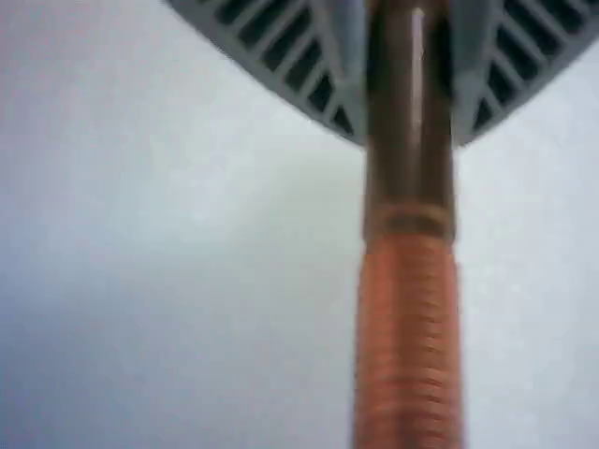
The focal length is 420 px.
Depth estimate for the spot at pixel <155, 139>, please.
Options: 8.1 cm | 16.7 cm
16.7 cm
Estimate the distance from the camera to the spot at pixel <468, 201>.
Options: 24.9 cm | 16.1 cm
16.1 cm
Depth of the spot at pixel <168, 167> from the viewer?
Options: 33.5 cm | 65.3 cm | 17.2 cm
17.2 cm
